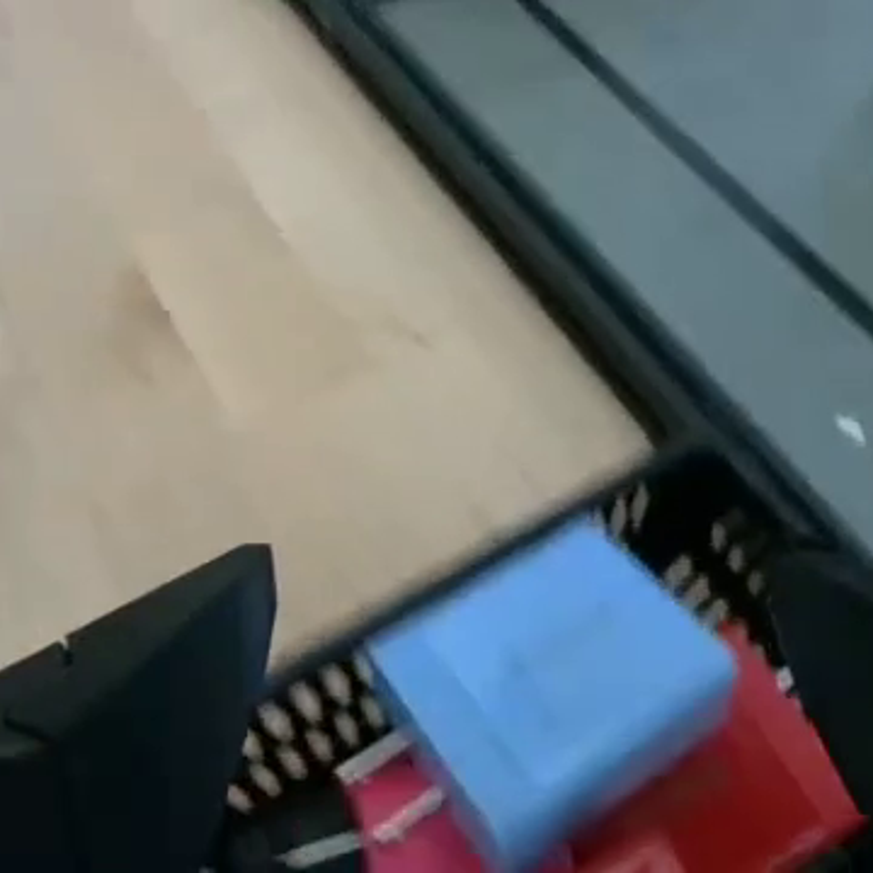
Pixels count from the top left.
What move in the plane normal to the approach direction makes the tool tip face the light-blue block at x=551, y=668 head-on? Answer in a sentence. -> Aiming the tool tip at the light-blue block at x=551, y=668 without moving forward requires 0.9cm right and 3.3cm down.
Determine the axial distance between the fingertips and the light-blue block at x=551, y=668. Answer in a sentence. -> In the pointing direction, the distance still to close between the jaws and the light-blue block at x=551, y=668 is 2.3cm.
